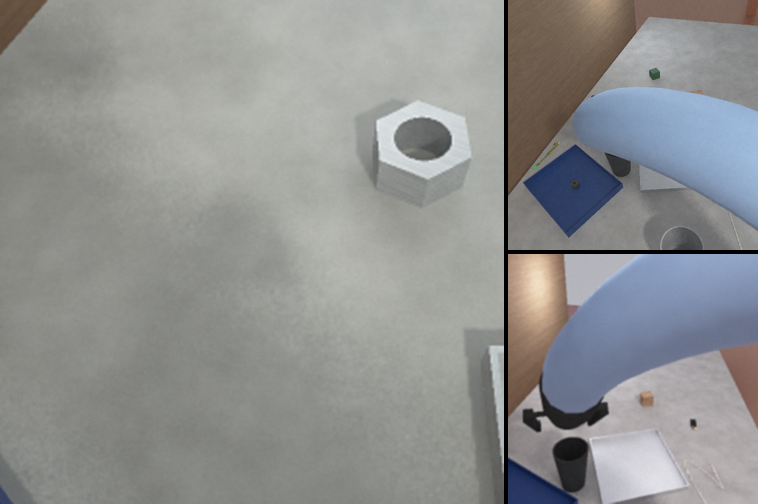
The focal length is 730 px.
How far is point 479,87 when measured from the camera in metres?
0.361

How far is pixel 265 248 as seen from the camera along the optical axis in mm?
318

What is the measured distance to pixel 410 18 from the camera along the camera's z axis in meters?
0.391

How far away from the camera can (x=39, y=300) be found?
1.018ft

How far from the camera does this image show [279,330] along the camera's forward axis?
295 mm

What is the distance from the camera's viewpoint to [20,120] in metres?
0.369

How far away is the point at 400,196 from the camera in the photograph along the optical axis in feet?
1.065

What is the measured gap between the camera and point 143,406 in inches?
11.04

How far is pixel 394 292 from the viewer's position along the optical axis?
301 mm
